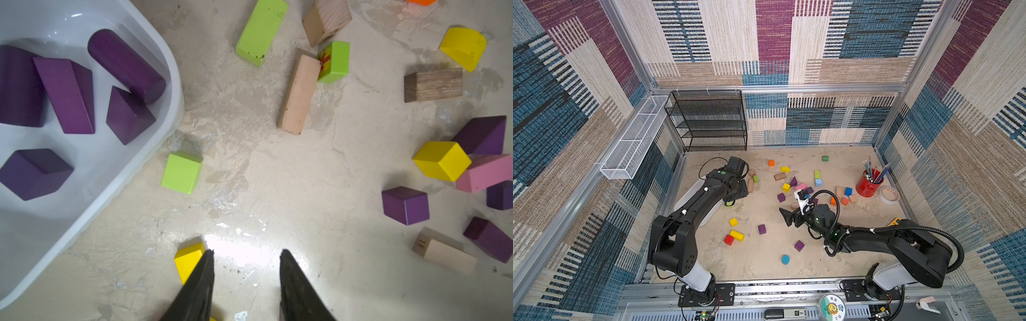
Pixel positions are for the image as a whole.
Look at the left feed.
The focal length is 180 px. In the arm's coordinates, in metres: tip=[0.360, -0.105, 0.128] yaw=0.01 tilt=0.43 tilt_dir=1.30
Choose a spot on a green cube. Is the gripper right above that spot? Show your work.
Green cube: at (182, 171)
Spot straight below the gripper: (236, 197)
Offset right in the picture ≈ -0.052 m
Offset up in the picture ≈ 0.034 m
Picture right, in the arm's axes = (cos(yaw), sin(yaw)) = (cos(0.01), sin(0.01)) = (1.000, 0.010)
Picture up, in the arm's axes = (-sin(yaw), cos(yaw)) = (-0.010, 1.000)
Move = offset right · picture right + offset up · picture up = -0.052 · (1.000, 0.010) + 0.034 · (-0.010, 1.000) = (-0.052, 0.033) m
Goal = tip + move = (0.360, -0.105) + (-0.052, 0.033) = (0.308, -0.072) m
Length of the move = √((-0.052)² + 0.033²) = 0.062 m
Lined up (within 0.02 m)? 0.062 ≥ 0.02, so no
